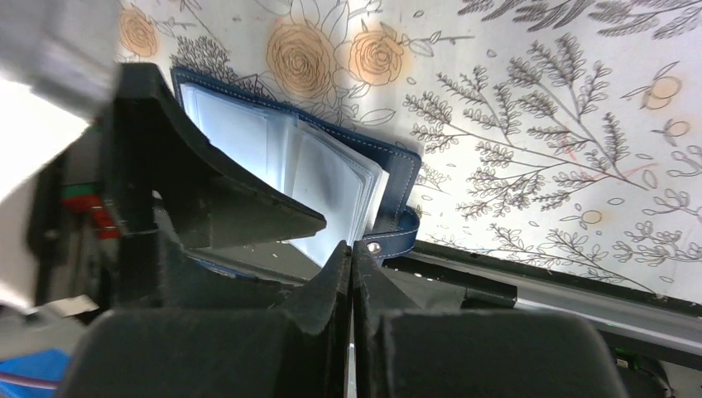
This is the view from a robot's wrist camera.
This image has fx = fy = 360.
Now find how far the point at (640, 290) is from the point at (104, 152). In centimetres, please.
~27 cm.
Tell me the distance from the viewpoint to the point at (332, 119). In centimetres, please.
~20 cm.
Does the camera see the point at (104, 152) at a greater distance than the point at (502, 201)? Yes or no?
No.
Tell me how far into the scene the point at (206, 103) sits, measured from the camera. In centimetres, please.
~21 cm.
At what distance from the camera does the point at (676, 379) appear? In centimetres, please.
~22 cm.
